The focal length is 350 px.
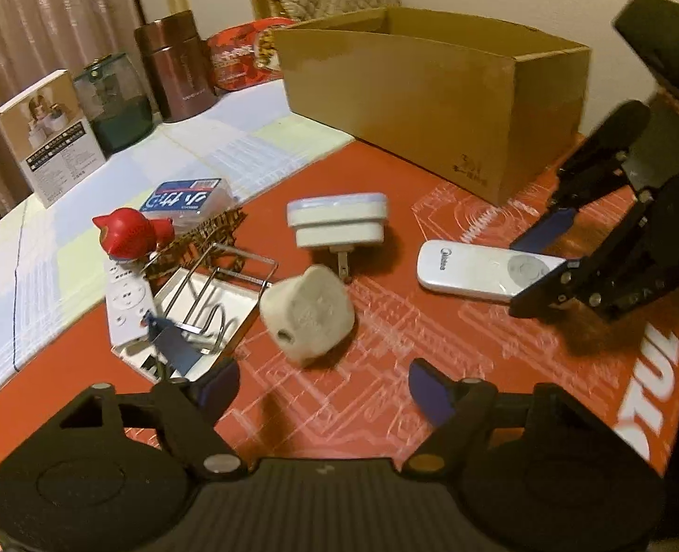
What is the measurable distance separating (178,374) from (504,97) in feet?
0.944

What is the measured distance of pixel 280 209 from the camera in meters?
0.309

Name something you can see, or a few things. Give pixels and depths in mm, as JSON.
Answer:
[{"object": "red mat", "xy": [381, 356], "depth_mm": 198}, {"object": "rough pale stone", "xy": [307, 316], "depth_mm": 177}]

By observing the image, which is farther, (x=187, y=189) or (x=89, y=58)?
(x=89, y=58)

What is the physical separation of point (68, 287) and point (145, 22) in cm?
131.4

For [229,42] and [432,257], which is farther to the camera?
[229,42]

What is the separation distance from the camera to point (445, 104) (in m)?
0.253

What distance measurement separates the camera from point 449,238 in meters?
0.256

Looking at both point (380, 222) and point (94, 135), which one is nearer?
point (380, 222)

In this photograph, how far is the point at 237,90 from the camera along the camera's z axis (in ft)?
1.922

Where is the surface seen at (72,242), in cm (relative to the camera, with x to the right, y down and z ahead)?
(-31.4, -4.0, 32.4)

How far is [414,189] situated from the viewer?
1.000 ft

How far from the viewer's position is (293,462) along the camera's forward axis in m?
0.061

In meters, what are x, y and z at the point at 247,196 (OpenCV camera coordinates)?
(-0.090, -0.078, 0.327)

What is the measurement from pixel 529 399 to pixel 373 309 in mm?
141

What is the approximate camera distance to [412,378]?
13.6 centimetres

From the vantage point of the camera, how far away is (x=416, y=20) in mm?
413

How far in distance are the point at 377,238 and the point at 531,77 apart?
17.0cm
